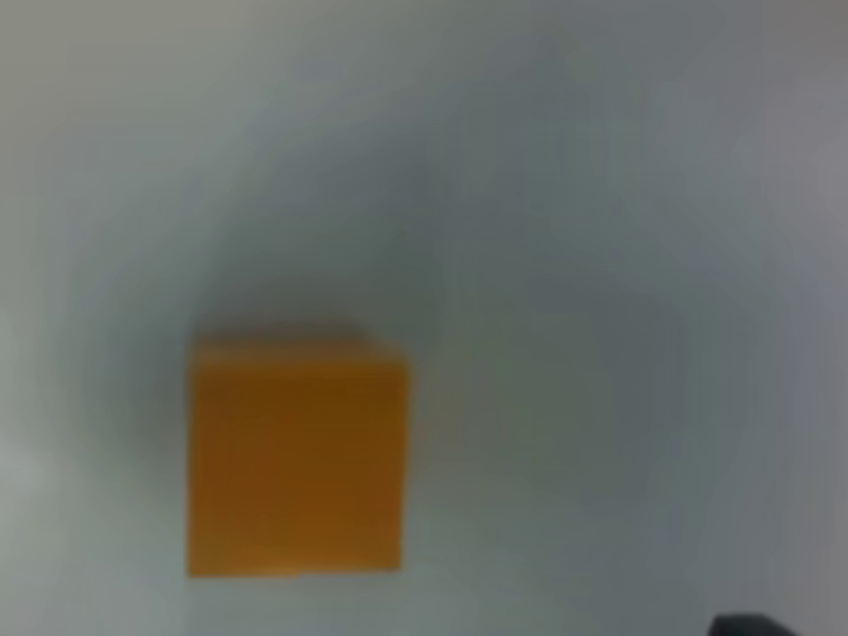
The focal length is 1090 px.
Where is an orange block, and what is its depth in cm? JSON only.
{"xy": [296, 423], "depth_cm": 19.4}
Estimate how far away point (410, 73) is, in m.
0.227
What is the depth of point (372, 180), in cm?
22.9
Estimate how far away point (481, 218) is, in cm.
23.3
